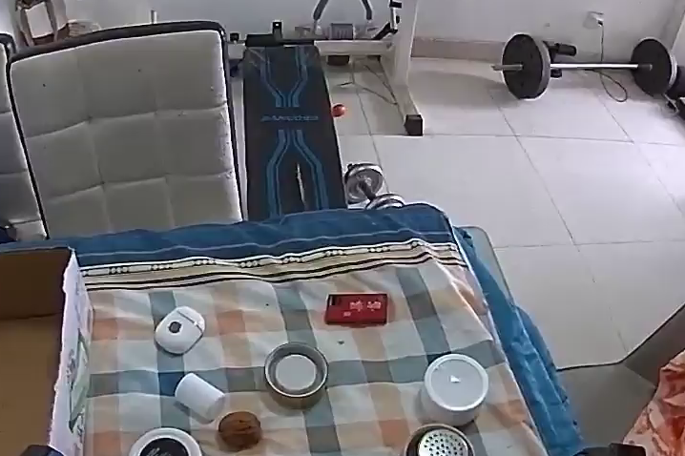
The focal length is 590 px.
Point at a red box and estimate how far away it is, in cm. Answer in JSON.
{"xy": [355, 309], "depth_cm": 69.7}
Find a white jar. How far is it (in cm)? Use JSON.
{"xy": [455, 386], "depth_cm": 61.9}
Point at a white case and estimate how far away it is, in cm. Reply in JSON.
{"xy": [179, 329], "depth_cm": 66.7}
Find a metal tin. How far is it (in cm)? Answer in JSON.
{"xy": [295, 373], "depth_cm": 63.3}
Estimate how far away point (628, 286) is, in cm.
188.3
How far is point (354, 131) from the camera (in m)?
2.334
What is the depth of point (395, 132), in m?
2.359
